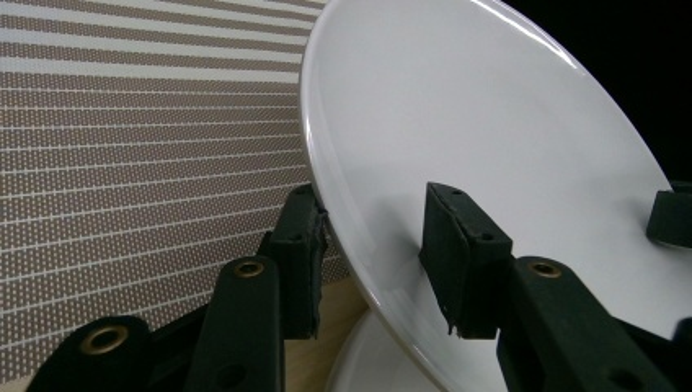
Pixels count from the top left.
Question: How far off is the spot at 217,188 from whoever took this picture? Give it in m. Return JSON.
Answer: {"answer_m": 0.197}

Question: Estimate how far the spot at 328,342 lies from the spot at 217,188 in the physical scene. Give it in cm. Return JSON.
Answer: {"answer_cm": 10.2}

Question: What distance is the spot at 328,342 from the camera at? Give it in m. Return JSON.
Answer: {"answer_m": 0.179}

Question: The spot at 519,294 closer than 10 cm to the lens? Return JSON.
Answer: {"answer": true}

